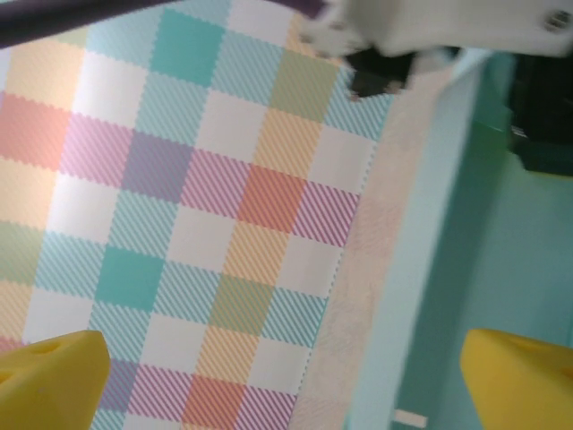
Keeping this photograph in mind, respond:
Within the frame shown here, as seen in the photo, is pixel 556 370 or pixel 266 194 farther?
pixel 266 194

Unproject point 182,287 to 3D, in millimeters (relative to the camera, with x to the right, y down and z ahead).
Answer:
(-154, 110, 544)

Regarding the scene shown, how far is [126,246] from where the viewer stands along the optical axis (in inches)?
20.73

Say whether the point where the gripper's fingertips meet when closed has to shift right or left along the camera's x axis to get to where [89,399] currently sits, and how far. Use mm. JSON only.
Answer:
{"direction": "left", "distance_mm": 48}

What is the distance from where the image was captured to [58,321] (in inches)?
20.89

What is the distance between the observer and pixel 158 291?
0.541m

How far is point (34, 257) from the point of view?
51.4 cm

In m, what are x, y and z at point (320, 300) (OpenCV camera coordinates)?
(0.063, 0.137, 0.571)

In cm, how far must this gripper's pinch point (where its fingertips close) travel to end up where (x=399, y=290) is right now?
6.1

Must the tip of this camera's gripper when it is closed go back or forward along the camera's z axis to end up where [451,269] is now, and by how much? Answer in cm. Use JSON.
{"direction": "forward", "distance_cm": 6.1}

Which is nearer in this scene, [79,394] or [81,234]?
[79,394]

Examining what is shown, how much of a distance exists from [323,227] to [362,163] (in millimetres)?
116

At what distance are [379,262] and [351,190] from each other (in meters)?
0.174

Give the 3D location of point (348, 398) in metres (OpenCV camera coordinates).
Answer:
(0.074, 0.201, 0.385)

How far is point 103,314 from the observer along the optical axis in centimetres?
53.7

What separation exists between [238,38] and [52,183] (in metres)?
0.340

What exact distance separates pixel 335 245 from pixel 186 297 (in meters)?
0.247

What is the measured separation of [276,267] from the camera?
556 mm

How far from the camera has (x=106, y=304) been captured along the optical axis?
535 mm

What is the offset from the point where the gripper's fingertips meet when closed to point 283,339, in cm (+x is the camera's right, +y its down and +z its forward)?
(0.2, 16.5, 48.0)

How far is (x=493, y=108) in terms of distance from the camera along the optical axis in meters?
0.137

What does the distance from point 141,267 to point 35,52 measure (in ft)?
1.087

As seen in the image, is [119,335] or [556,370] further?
[119,335]

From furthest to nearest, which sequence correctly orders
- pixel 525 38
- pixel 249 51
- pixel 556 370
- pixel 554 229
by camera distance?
pixel 249 51 → pixel 554 229 → pixel 525 38 → pixel 556 370

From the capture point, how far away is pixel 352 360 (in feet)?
1.323

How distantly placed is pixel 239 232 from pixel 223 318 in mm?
141

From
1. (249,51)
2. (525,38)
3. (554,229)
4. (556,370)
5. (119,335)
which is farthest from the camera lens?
(119,335)
